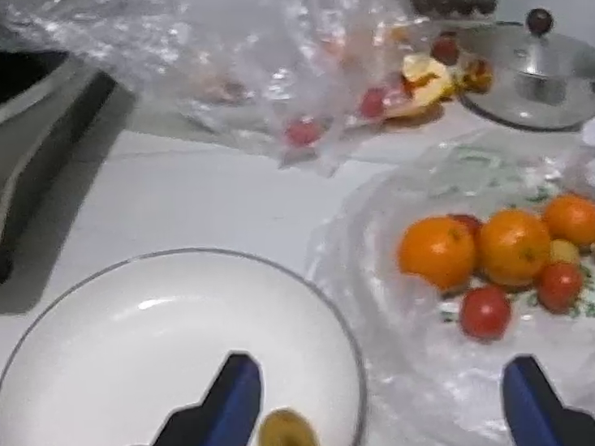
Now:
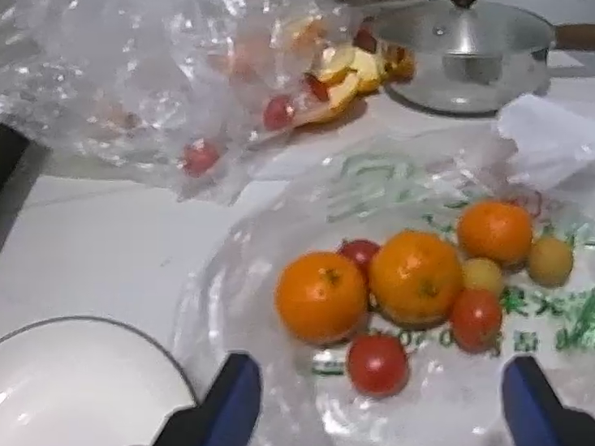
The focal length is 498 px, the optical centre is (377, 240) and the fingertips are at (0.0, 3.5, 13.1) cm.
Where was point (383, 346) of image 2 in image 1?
[492, 297]
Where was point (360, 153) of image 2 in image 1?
[468, 143]
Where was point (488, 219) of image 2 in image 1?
[570, 209]
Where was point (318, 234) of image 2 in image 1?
[425, 206]
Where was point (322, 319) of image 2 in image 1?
[443, 270]
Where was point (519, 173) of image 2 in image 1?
[594, 176]
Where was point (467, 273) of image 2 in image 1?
[553, 250]
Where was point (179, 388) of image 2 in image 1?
[330, 319]
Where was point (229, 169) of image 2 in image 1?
[328, 145]
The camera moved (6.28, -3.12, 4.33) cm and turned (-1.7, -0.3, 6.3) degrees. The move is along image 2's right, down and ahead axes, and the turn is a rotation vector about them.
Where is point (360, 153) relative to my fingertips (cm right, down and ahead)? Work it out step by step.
Same point in image 1: (468, 143)
Lens distortion: small
With the camera's turn undone = (468, 143) rotated by (1.7, 0.3, -6.3) degrees = (459, 118)
Shift in x = 459 - 360 = 99 px
Pixels from centre = 459 - 377 = 82 px
Depth = (focal length · move right - pixels from centre · move ahead) / shift = (498 · 6.28 - 82 · 4.33) / 99 = (3127.44 - 355.06) / 99 = 2772.38 / 99 = 28.0 cm
Right of the camera = (x - centre x) · depth / focal length = (360 - 377) · 28.0 / 498 = -1.0 cm
Down from the camera = (y - centre y) · depth / focal length = (153 - 240) · 28.0 / 498 = -4.9 cm
From the fingertips = (right, down, depth) - fingertips = (-1.0, -4.9, 28.0) - (0.0, 3.5, 13.1) = (-1.0, -8.4, 14.9) cm
Between the fingers? no
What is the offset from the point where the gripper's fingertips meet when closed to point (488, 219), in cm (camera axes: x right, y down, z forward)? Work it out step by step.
Same point in image 1: (570, 209)
Lens distortion: too large to triangulate
Estimated depth ≈ 25.4 cm
Right of the camera = (x - centre x) · depth / focal length = (488 - 377) · 25.4 / 498 = 5.7 cm
Down from the camera = (y - centre y) · depth / focal length = (219 - 240) · 25.4 / 498 = -1.1 cm
From the fingertips = (right, down, depth) - fingertips = (5.7, -1.1, 25.4) - (0.0, 3.5, 13.1) = (5.7, -4.6, 12.3) cm
Between the fingers? no
